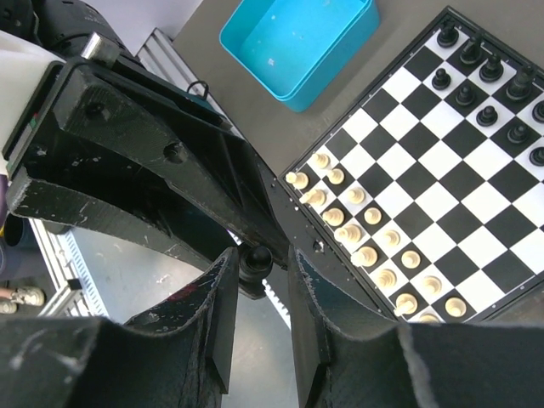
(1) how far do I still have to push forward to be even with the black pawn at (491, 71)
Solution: 27.6 cm
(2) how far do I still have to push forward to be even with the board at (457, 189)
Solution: 18.9 cm
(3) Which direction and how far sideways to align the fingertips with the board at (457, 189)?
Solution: 22.6 cm right
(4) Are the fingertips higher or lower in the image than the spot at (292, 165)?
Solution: lower
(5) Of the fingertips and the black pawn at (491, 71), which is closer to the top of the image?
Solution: the black pawn at (491, 71)
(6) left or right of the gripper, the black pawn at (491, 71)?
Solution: right
